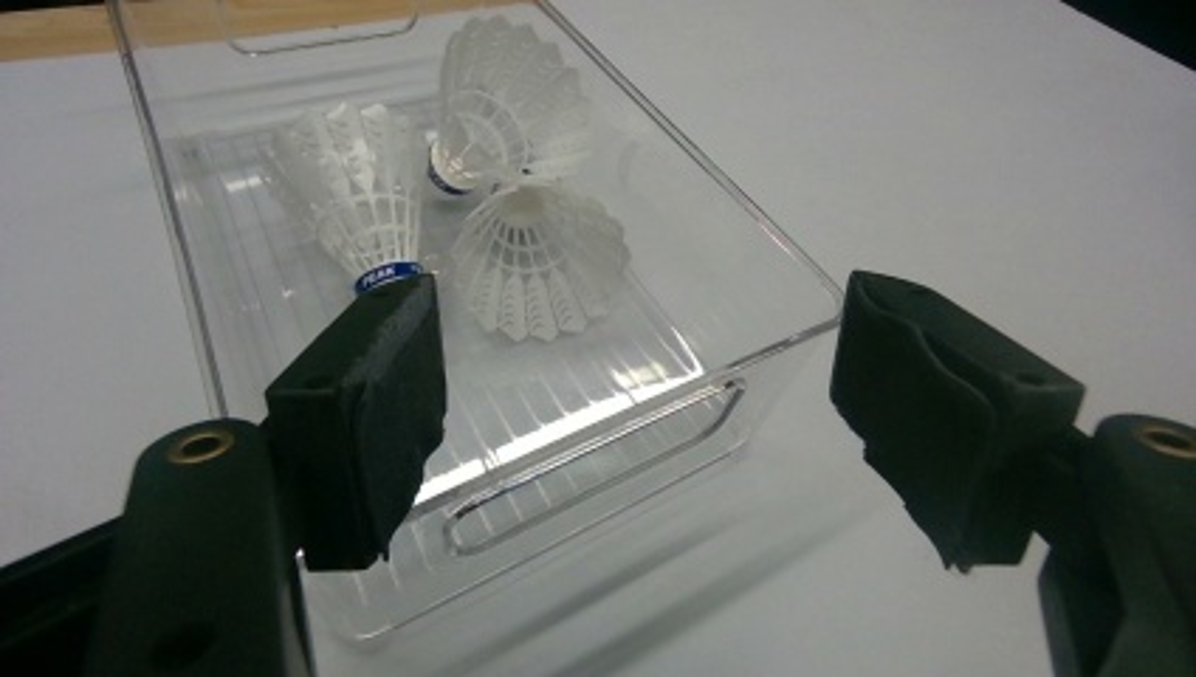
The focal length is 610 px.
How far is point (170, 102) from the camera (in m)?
0.31
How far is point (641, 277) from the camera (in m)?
0.27
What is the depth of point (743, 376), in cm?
16.1
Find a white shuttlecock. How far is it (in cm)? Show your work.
Position in the image: (511, 131)
Endpoints: (441, 105), (588, 105)
Size in the image = 588 - 441 = 147 px
Real size: about 5.8 cm
Depth = focal length * real size / size in the image = 610 * 5.8 / 147 = 24.1 cm
